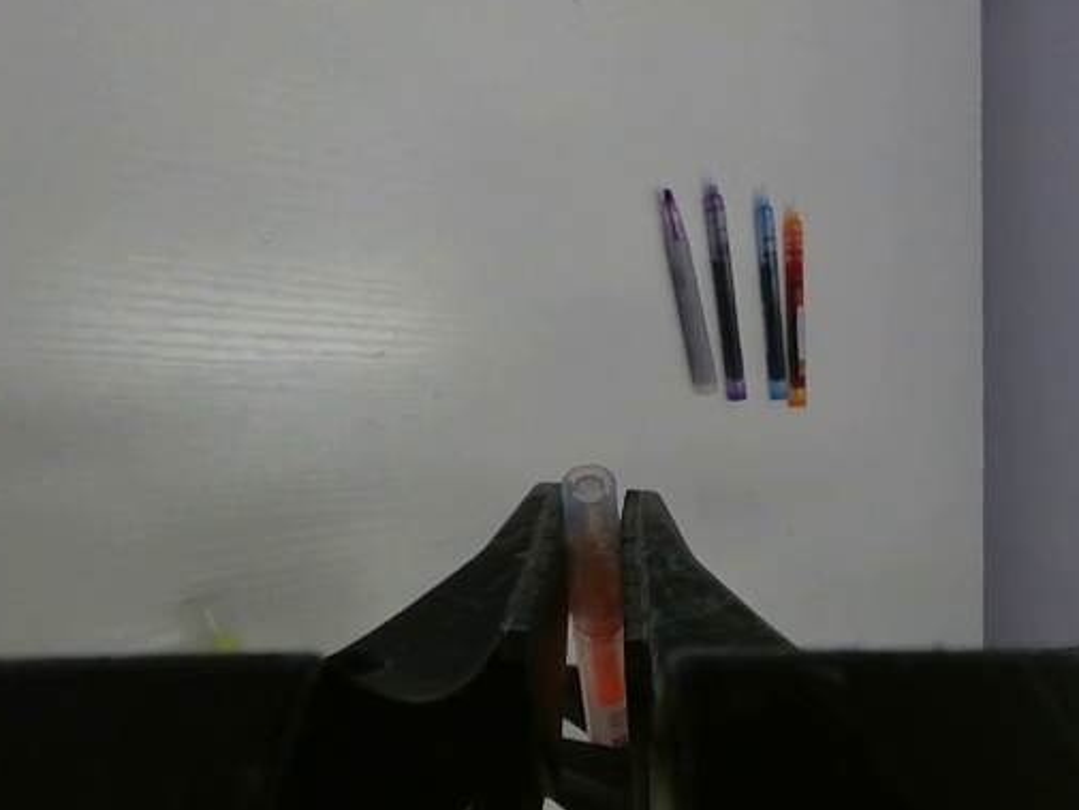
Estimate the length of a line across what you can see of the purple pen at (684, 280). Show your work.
True size ≈ 10.3 cm
Endpoints: (666, 190), (706, 391)
Size in pixels = √((706 - 666)² + (391 - 190)²) = 205 px
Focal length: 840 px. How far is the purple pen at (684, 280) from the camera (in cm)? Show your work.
Depth = focal length · true size / size in pixels = 840 · 10.3 / 205 = 42.2 cm
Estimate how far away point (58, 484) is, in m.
0.236
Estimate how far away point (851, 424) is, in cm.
54.5
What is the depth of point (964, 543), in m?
0.674
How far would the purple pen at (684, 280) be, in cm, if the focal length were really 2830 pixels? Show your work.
Depth = focal length · true size / size in pixels = 2830 · 10.3 / 205 = 142.2 cm
